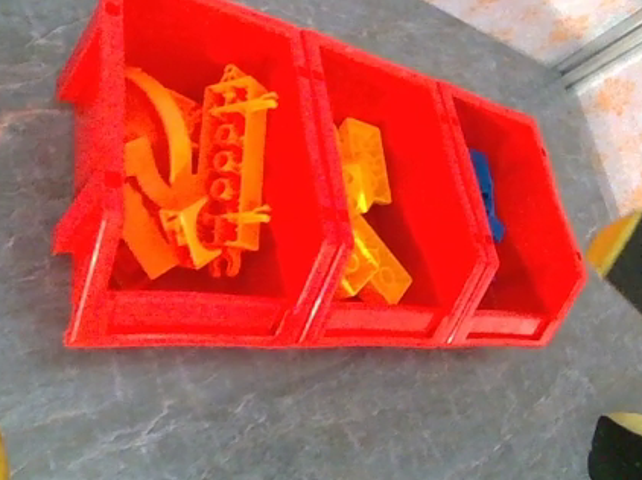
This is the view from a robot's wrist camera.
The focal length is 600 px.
<question>Ranking point [394, 231] and point [584, 397] by distance from the camera, which comes out farther?
a) point [584, 397]
b) point [394, 231]</question>
<answer>a) point [584, 397]</answer>
<question>Could you estimate how far point [603, 275] is from the camera?
a) 39 centimetres
b) 27 centimetres
c) 57 centimetres
d) 84 centimetres</question>
<answer>b) 27 centimetres</answer>
<question>Depth ordering question: point [553, 91] in front of point [285, 105] relative to the camera?
a) Yes
b) No</question>
<answer>b) No</answer>
